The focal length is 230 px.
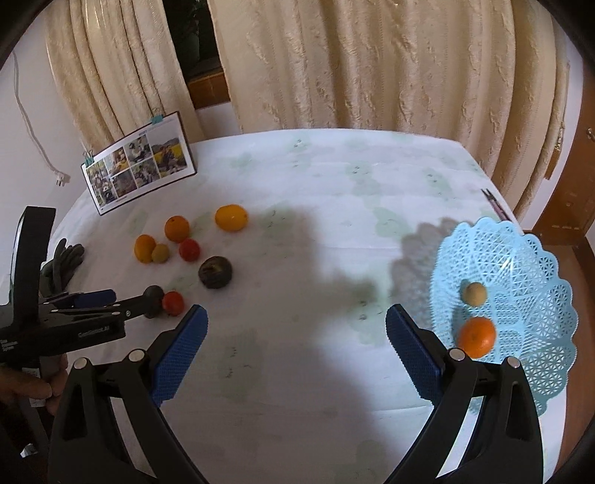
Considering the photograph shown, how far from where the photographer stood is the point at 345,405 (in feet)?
0.500

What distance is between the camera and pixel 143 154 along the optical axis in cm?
38.0

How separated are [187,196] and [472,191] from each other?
50.6 cm

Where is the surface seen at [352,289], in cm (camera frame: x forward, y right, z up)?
(22.5, 5.6, -4.8)

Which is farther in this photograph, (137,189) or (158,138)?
(137,189)

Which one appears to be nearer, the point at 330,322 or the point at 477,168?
the point at 330,322

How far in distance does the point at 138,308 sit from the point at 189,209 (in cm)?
21.7

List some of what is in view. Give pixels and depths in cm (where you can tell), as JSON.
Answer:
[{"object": "small tan fruit", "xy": [473, 293], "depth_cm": 17.2}, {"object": "light-blue lattice basket", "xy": [536, 298]}, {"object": "orange fruit", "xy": [477, 336], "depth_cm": 13.9}]

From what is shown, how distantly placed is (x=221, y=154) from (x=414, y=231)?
41.7 centimetres

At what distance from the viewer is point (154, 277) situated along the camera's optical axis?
0.878ft

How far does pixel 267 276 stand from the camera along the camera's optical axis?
248 millimetres

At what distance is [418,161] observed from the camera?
362mm

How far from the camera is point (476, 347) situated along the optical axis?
0.135 metres

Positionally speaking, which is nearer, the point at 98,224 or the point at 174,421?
the point at 174,421

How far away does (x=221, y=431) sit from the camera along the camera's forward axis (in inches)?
5.64

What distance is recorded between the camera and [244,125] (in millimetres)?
625

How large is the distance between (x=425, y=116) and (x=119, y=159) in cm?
88.6

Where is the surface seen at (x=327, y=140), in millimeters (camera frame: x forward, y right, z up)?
(429, 60, 206)
